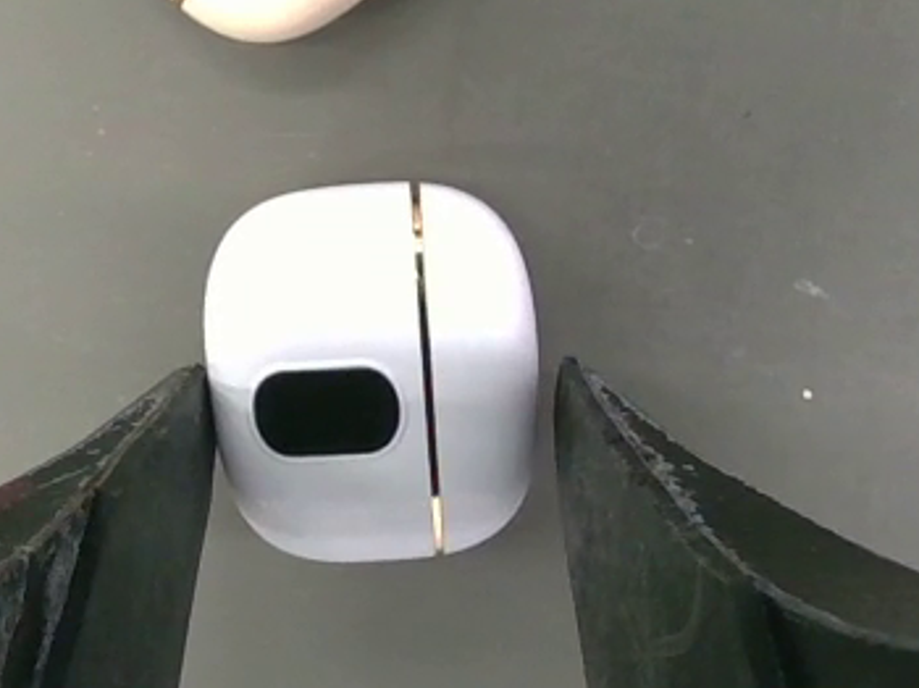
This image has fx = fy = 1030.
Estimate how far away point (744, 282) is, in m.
0.15
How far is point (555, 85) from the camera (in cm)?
14.7
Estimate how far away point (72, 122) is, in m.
0.15
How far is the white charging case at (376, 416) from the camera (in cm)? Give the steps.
Physical size ≈ 5.0 cm
Opposite edges: (359, 185), (387, 556)
Apparent size = √((387 - 359)² + (556 - 185)²) = 372 px
Distance = focal length · physical size / apparent size = 1030 · 5.0 / 372 = 13.8 cm
